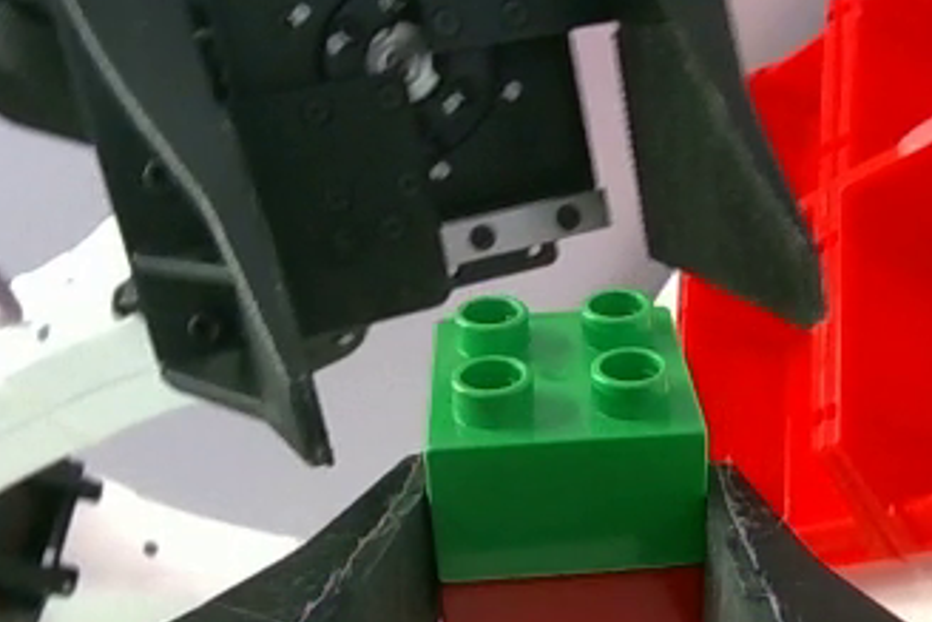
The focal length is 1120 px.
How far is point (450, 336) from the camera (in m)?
0.148
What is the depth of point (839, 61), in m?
0.593
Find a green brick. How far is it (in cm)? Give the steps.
Pixel: (564, 424)
Edges: (428, 441), (703, 428)
Span in the image = √((703 - 428)² + (441 - 428)²) = 275 px
Real span ≈ 3.1 cm
Distance from the camera = focal length · real span / span in the image = 1120 · 3.1 / 275 = 12.6 cm
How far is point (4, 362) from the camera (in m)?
0.383
